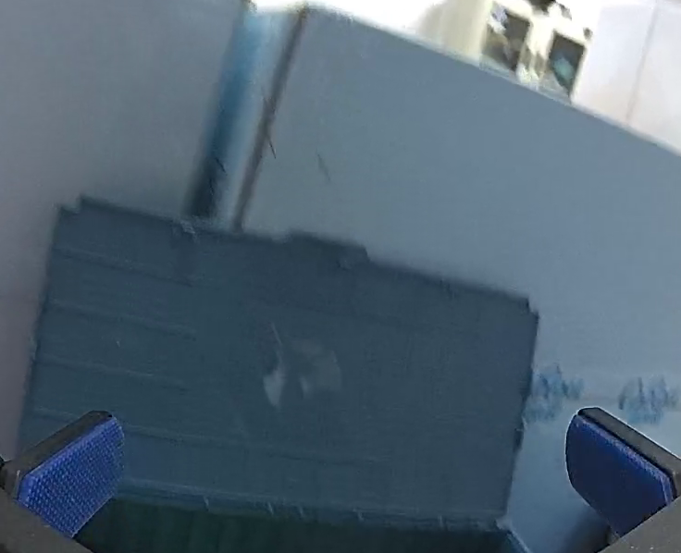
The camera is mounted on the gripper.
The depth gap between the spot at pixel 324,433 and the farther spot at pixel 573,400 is 8 cm.
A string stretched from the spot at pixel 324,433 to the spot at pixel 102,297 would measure 10 cm.
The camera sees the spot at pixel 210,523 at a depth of 24 cm.
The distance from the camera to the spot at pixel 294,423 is 25 cm.
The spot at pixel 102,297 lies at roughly 23 cm from the camera.
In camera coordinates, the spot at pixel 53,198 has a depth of 25 cm.
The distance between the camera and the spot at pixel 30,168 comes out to 24 cm.
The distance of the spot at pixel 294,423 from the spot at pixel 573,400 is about 16 cm.
